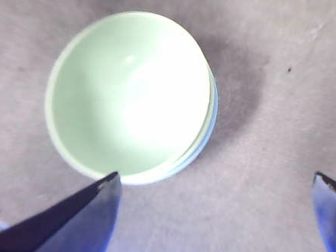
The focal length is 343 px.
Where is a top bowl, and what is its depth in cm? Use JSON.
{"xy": [127, 96], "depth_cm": 34.9}
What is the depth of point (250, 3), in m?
0.369
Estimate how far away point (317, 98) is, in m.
0.331
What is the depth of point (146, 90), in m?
0.352
